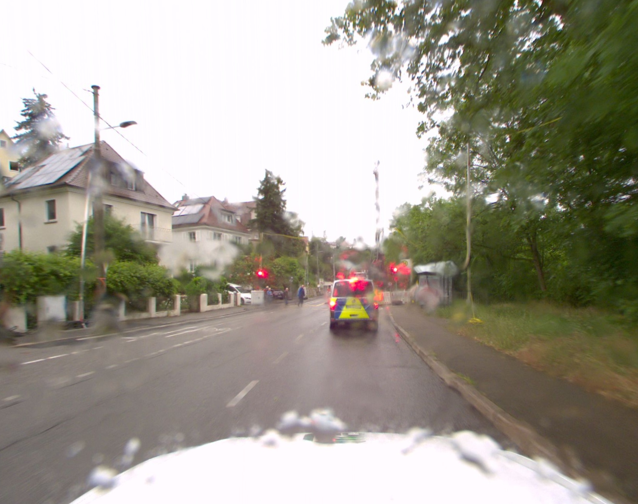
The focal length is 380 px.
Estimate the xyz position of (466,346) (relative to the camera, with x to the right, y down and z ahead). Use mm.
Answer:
(3382, 2129, 8332)

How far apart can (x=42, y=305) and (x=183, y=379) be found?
9347 mm

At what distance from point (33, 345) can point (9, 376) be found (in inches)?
169

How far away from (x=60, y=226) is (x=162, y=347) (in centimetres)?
2043

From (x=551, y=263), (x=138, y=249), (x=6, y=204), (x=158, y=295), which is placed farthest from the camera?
(x=6, y=204)

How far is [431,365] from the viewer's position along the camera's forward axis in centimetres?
704

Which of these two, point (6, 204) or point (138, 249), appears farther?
point (6, 204)

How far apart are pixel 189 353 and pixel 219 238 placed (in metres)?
39.3

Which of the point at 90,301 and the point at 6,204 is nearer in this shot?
the point at 90,301

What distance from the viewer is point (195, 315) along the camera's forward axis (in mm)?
21520

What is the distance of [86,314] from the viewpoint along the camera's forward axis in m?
14.9

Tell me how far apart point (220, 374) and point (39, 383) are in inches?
105

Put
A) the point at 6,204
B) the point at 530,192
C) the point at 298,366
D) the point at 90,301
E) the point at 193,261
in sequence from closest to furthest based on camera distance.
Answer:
1. the point at 530,192
2. the point at 298,366
3. the point at 90,301
4. the point at 6,204
5. the point at 193,261

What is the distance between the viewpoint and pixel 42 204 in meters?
25.8

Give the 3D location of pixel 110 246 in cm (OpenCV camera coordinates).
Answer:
(-1147, -22, 2124)

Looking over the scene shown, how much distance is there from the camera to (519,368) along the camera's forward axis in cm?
594

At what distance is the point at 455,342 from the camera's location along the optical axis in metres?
8.99

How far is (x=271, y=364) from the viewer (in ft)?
24.6

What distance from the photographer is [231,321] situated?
56.4ft

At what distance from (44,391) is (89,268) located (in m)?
11.2

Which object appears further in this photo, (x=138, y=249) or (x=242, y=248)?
(x=242, y=248)

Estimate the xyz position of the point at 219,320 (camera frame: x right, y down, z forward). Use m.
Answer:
(-4.74, 3.27, 17.98)

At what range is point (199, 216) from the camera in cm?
4383
